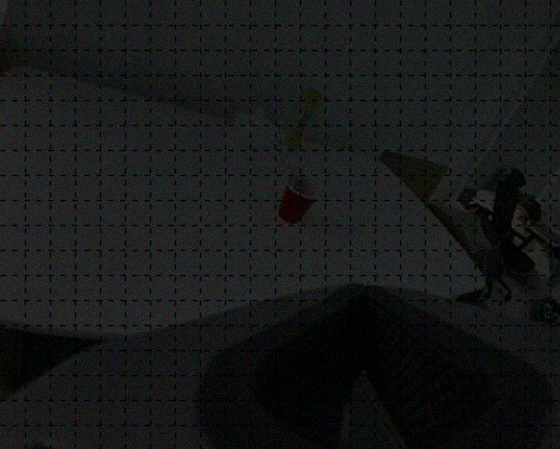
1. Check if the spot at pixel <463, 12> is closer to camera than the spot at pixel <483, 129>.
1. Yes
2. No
1
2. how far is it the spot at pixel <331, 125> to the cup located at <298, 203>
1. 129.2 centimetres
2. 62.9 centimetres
2
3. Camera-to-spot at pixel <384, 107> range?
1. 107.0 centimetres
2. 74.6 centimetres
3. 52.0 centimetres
1
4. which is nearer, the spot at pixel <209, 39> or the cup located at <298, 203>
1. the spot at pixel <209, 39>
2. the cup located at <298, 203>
2
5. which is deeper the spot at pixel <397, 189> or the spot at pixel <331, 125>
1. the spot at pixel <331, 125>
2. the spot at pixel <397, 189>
1
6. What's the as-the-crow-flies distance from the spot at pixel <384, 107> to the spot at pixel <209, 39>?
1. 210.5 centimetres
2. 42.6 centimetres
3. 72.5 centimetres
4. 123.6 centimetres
3
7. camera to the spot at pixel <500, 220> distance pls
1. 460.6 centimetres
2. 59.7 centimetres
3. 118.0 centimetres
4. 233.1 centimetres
4
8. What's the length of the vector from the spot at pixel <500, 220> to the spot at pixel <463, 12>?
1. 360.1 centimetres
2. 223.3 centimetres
2
